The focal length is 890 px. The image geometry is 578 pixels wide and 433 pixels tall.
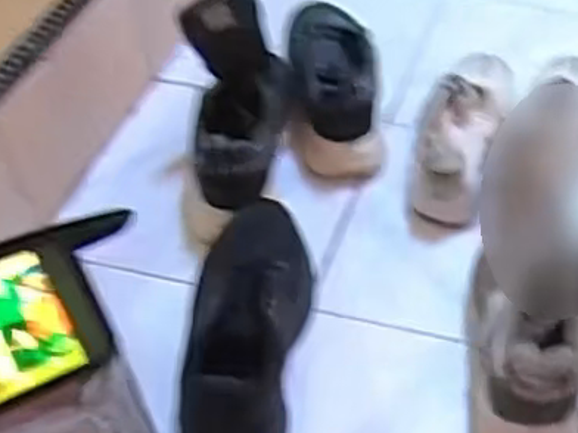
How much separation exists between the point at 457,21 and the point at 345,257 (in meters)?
0.458

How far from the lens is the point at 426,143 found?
90.4cm

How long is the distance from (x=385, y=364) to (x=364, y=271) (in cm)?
11.7

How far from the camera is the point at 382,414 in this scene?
786 mm

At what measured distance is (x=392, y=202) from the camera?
96.7cm

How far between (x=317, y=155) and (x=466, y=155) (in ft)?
0.604

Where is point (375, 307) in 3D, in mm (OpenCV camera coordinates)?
(84, 88, 866)

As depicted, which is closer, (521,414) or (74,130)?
(521,414)

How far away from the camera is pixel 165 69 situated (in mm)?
1162

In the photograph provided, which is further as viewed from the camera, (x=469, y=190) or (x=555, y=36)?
(x=555, y=36)

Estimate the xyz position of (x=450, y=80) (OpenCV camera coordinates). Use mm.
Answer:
(173, -145, 957)

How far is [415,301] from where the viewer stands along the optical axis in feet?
2.845

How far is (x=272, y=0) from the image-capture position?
126.5cm

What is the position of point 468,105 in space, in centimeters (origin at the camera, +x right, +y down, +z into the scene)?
(19.2, -11.9, 95.8)

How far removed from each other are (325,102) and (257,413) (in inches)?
14.26

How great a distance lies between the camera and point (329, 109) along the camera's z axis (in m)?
0.952

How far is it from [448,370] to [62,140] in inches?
18.72

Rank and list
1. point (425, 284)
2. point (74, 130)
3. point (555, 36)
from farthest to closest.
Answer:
1. point (555, 36)
2. point (74, 130)
3. point (425, 284)

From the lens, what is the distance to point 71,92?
1003mm

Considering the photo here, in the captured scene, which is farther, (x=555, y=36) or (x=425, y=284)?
(x=555, y=36)

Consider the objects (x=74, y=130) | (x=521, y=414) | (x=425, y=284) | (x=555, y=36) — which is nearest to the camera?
(x=521, y=414)

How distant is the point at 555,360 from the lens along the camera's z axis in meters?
0.669

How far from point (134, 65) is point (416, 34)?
36.8 cm
